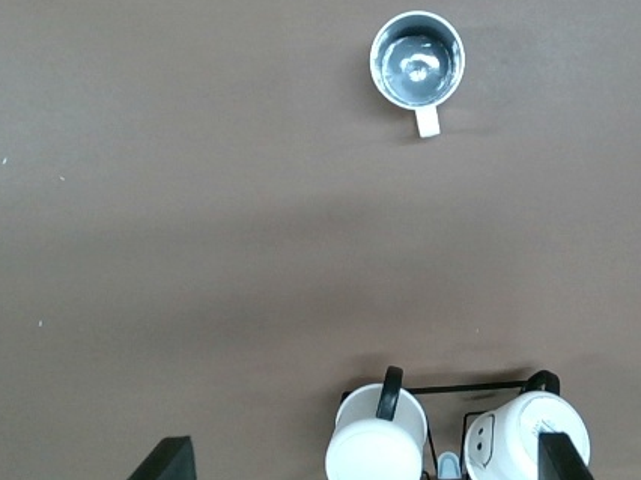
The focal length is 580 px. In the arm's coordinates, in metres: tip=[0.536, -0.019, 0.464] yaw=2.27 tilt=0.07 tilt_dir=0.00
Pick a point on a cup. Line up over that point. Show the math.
Cup: at (373, 459)
Going straight down, the gripper lands at: (411, 213)
Offset right in the picture ≈ -0.033 m
Offset up in the picture ≈ -0.215 m
Picture right, in the arm's axes = (cos(yaw), sin(yaw)) = (cos(2.27), sin(2.27)) = (-0.644, 0.765)
Picture up, in the arm's axes = (-sin(yaw), cos(yaw)) = (-0.765, -0.644)
Move = offset right · picture right + offset up · picture up = -0.033 · (-0.644, 0.765) + (-0.215) · (-0.765, -0.644) = (0.186, 0.113) m
New position = tip + move = (0.536, -0.019) + (0.186, 0.113) = (0.722, 0.094) m
Distance to move = √(0.186² + 0.113²) = 0.218 m
Lined up to begin with (within 0.02 m)? 0.218 ≥ 0.02, so no
